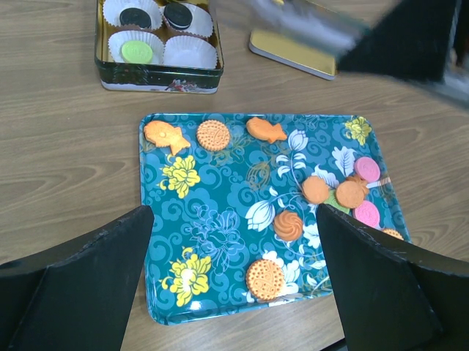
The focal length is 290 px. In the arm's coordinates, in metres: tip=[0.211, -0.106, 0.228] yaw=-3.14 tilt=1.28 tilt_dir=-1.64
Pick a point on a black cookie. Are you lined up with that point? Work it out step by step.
Black cookie: pixel (130, 16)
Where the gripper would land if it went straight down: (192, 259)
Gap right in the image ≈ -0.115 m
Gap up in the image ≈ 0.349 m
Image right, in the arm's axes = (cos(yaw), sin(yaw)) = (cos(-3.14), sin(-3.14)) = (-1.000, -0.002)
Image up, in the arm's axes = (-sin(yaw), cos(yaw)) = (0.002, -1.000)
Move = gap right * image right + gap up * image up = -0.115 * (-1.000, -0.002) + 0.349 * (0.002, -1.000) = (0.116, -0.349) m
Goal = tip + move = (0.211, -0.106) + (0.116, -0.349) = (0.327, -0.455) m
Distance to move = sqrt(0.116^2 + (-0.349)^2) = 0.368 m
Lined up (within 0.02 m)? 0.368 >= 0.02, so no
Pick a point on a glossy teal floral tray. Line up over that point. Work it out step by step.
Glossy teal floral tray: pixel (215, 201)
Where the gripper would land if it went straight down: (192, 259)
Gap right in the image ≈ 0.026 m
Gap up in the image ≈ 0.075 m
Image right, in the arm's axes = (cos(yaw), sin(yaw)) = (cos(-3.14), sin(-3.14)) = (-1.000, -0.002)
Image up, in the arm's axes = (-sin(yaw), cos(yaw)) = (0.002, -1.000)
Move = gap right * image right + gap up * image up = 0.026 * (-1.000, -0.002) + 0.075 * (0.002, -1.000) = (-0.026, -0.075) m
Goal = tip + move = (0.211, -0.106) + (-0.026, -0.075) = (0.185, -0.181) m
Distance to move = sqrt((-0.026)^2 + (-0.075)^2) = 0.079 m
Lined up already (within 0.02 m)? 0.079 >= 0.02, so no
